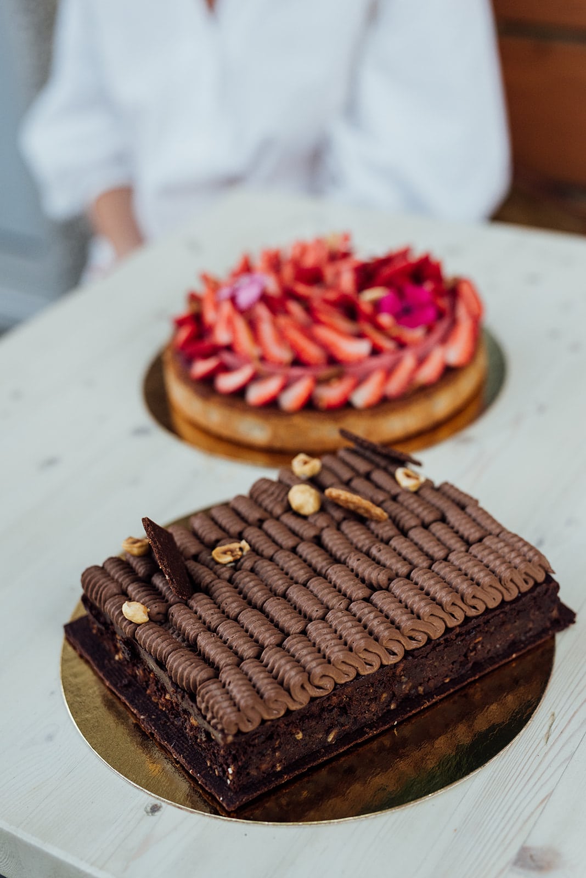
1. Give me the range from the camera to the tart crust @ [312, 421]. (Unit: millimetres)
Roughly 850 millimetres from the viewpoint.
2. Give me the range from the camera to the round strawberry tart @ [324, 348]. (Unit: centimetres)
It's roughly 87.5 centimetres from the lens.
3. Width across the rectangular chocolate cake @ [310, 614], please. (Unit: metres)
Approximately 0.125 metres.
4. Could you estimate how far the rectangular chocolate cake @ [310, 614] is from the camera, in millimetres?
Estimated at 654 millimetres.
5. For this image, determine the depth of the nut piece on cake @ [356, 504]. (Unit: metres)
The camera is 0.710 metres from the nut piece on cake @ [356, 504].
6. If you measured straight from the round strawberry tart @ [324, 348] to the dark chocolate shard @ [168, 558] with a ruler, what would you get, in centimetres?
I get 24.1 centimetres.
